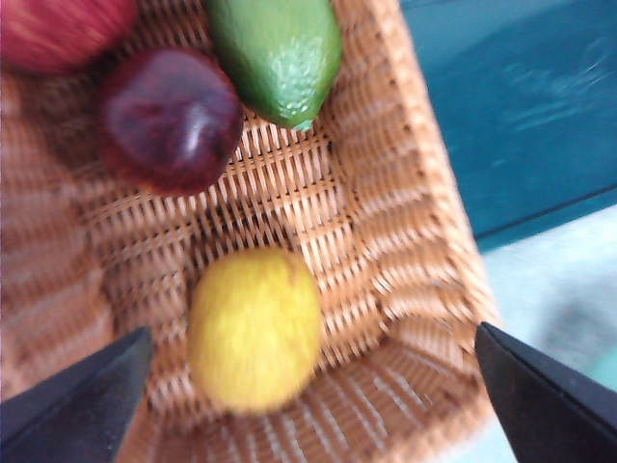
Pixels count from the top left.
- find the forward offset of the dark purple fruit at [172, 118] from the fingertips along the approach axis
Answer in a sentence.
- The approach-axis offset between the TCP and the dark purple fruit at [172, 118] is 6.3cm.
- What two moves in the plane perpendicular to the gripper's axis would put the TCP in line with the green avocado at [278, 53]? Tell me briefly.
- Go 1.7cm to the left and 7.7cm up.
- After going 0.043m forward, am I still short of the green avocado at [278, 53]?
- yes
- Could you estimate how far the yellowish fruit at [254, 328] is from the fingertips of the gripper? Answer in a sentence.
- The distance from the fingertips to the yellowish fruit at [254, 328] is 6.0cm.
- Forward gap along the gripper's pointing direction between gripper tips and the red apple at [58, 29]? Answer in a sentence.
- Along the gripper's pointing direction, the red apple at [58, 29] lies ahead of the fingertips by 7.1cm.
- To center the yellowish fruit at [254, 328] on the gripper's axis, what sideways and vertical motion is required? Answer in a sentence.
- It's 2.6cm to the left and 2.7cm down in the gripper's frame.
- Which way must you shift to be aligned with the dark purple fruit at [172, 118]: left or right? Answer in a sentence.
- With the gripper as reference, the dark purple fruit at [172, 118] sits to the left.
